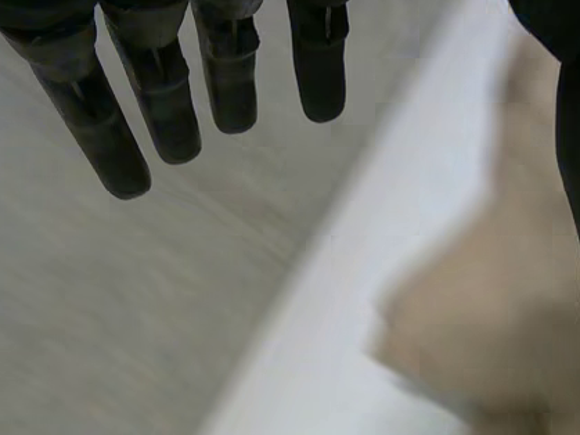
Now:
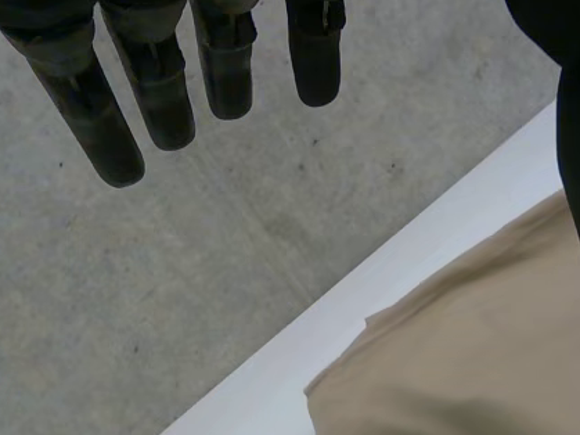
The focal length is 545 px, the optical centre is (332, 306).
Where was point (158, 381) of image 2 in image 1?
[196, 377]
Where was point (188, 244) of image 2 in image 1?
[180, 253]
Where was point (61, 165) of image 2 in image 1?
[47, 224]
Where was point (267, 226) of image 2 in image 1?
[241, 214]
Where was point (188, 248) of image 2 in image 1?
[181, 257]
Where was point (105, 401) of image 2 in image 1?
[159, 407]
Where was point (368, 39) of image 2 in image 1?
[273, 10]
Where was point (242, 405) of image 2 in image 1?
[276, 374]
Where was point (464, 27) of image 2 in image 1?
out of view
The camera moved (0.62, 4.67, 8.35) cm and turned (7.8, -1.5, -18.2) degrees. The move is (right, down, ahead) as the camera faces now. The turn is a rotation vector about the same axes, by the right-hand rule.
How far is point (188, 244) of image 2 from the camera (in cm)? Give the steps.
In image 1: (180, 253)
Lens distortion: small
Corrected for the turn = (180, 253) rotated by (-7.8, 1.5, 18.2) degrees = (209, 284)
Parallax in y = 284 - 244 = 40 px
Pixels from centre = 284 - 306 = -22 px
Depth = (focal length · move down - pixels from centre · move ahead) / parallax = (545 · 4.67 - (-22) · 8.35) / 40 = (2545.15 - (-183.7)) / 40 = 2728.85 / 40 = 68.2 cm
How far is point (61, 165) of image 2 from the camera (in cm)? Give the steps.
In image 1: (47, 224)
Lens distortion: small
Corrected for the turn = (47, 224) rotated by (-7.8, 1.5, 18.2) degrees = (97, 219)
Parallax in y = 219 - 165 = 54 px
Pixels from centre = 219 - 306 = -87 px
Depth = (focal length · move down - pixels from centre · move ahead) / parallax = (545 · 4.67 - (-87) · 8.35) / 54 = (2545.15 - (-726.45)) / 54 = 3271.6 / 54 = 60.6 cm
